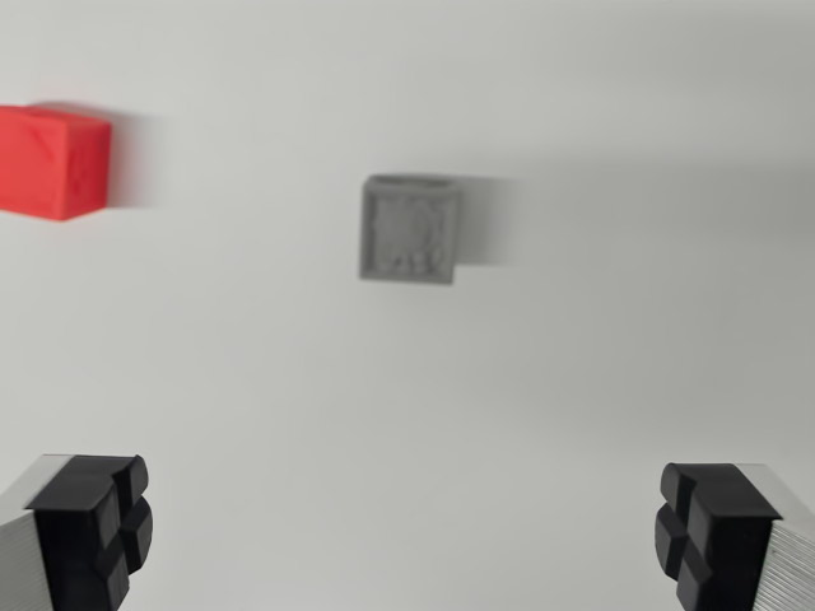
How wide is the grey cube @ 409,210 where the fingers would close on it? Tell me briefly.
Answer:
Something like 5.1 cm.
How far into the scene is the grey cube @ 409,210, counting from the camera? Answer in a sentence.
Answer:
I'd say 35.4 cm.
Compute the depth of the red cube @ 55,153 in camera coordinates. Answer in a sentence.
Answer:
It's roughly 34.7 cm from the lens.
